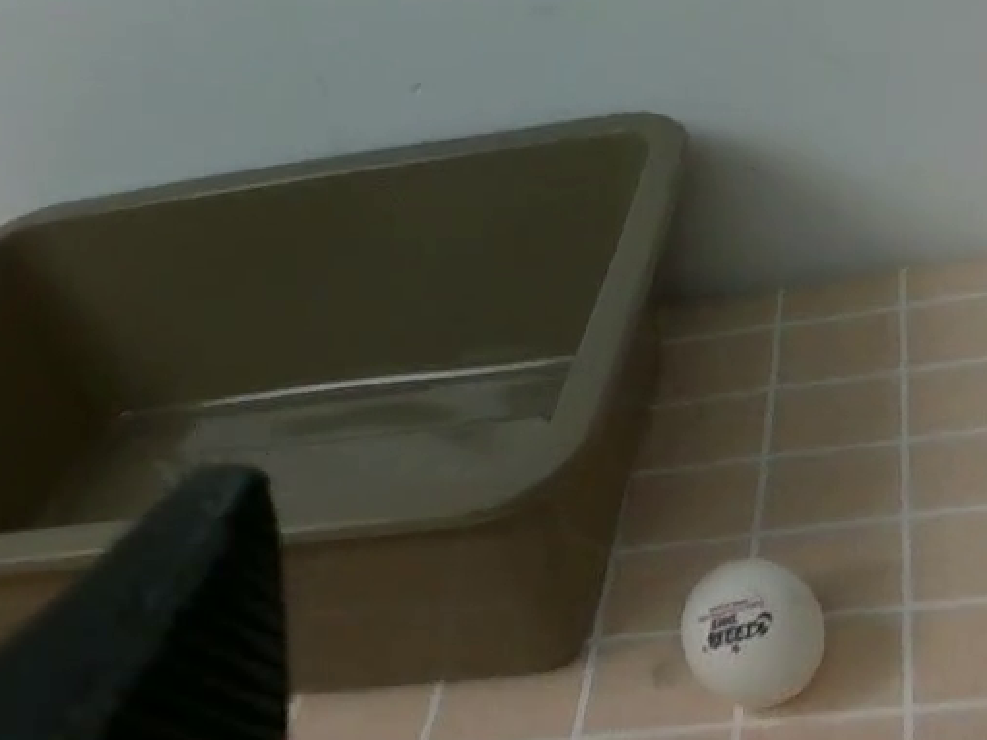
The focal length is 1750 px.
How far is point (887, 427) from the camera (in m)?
0.60
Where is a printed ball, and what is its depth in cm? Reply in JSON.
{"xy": [751, 634], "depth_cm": 48.1}
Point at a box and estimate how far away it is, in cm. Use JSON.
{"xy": [382, 274], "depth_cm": 69.1}
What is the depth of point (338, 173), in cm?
67.7
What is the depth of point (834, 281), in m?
0.69
